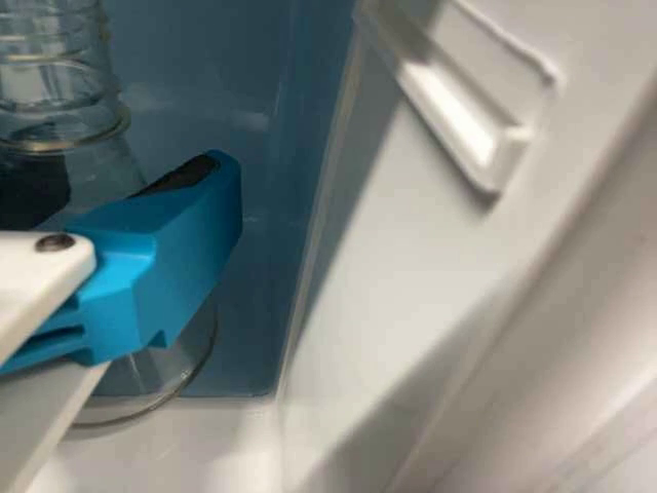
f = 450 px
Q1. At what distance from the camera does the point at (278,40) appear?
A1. around 8.7 in

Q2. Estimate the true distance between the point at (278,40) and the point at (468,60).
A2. around 6.9 in

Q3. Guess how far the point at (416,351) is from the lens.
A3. around 3.1 in

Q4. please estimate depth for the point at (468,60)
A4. around 2.6 in

